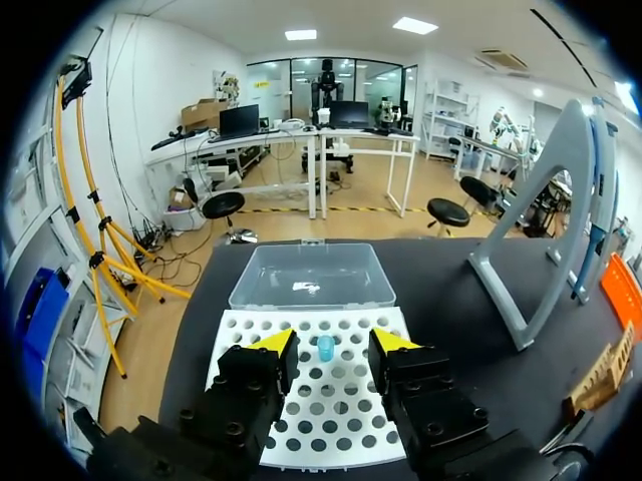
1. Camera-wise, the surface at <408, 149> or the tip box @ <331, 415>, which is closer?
tip box @ <331, 415>
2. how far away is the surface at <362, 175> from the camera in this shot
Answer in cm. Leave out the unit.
268.5
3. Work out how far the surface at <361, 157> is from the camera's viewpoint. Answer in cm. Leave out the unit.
338.7
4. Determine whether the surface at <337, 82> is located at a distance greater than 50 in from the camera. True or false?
True
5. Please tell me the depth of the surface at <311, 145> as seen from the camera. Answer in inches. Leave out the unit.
54.7
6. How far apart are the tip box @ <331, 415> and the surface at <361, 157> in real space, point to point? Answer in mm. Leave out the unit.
3739
